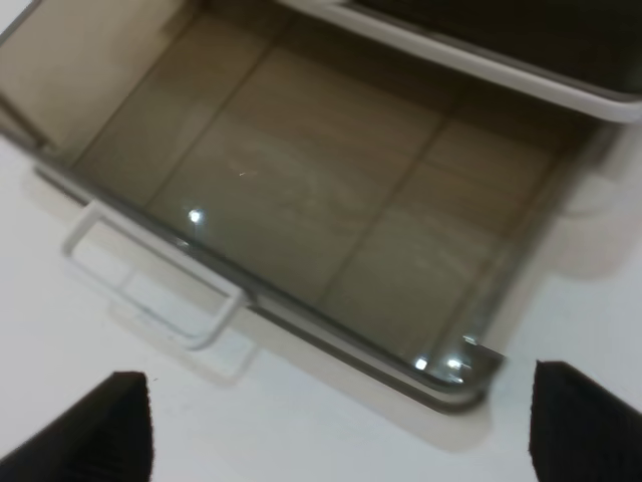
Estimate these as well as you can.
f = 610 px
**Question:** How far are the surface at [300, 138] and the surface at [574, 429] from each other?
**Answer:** My estimate is 0.294 metres.

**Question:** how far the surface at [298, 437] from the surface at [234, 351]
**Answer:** 0.058 metres or so.

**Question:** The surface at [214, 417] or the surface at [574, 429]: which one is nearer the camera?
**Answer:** The surface at [574, 429] is in front.

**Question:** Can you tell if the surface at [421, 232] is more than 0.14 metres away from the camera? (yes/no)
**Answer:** yes

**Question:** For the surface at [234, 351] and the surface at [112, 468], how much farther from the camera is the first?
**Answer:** 0.239 metres more distance.

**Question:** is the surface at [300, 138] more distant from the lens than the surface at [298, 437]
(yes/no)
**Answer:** yes

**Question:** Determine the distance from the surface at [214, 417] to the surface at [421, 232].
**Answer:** Estimated: 0.151 metres.

